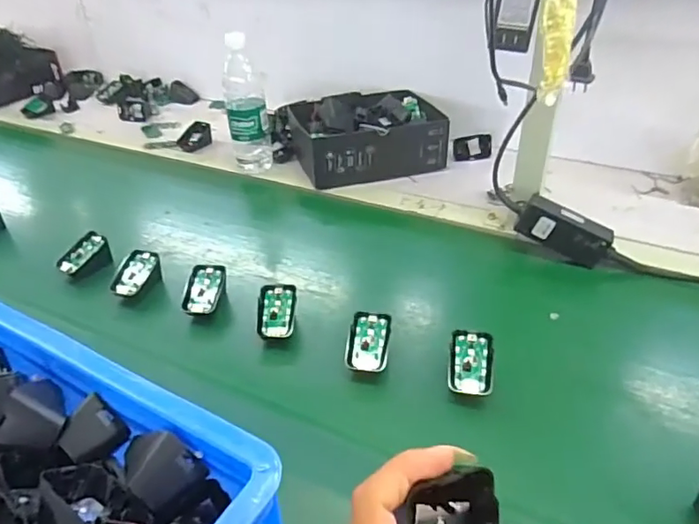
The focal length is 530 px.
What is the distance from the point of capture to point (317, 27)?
1123 millimetres

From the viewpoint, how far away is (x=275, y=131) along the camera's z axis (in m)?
1.043

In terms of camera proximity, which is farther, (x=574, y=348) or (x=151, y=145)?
(x=151, y=145)

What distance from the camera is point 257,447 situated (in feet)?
1.099

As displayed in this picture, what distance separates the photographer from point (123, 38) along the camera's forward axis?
136.2cm

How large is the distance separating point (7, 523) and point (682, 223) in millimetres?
857

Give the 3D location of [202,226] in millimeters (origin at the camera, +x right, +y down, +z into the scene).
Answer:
(-226, -55, 818)

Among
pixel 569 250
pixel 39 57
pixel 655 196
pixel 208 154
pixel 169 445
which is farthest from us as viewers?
pixel 39 57

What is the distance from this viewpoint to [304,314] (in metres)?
0.636

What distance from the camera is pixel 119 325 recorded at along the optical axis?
2.178 feet

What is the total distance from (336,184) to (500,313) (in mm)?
337

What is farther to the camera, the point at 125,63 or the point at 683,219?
the point at 125,63

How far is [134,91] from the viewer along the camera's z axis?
1.298 m

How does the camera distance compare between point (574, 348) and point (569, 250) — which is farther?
point (574, 348)

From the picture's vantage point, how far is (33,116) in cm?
122.4

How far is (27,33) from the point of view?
1463 millimetres

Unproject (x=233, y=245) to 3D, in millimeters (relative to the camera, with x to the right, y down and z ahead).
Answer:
(-171, -24, 782)

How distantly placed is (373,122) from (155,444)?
0.711 metres

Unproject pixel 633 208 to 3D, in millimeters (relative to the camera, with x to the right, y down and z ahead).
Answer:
(437, -82, 819)

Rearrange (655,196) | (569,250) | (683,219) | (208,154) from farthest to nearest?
(208,154), (655,196), (683,219), (569,250)

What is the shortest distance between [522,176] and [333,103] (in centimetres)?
38.6

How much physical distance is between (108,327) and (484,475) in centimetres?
56.1

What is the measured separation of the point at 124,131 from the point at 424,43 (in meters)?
0.651
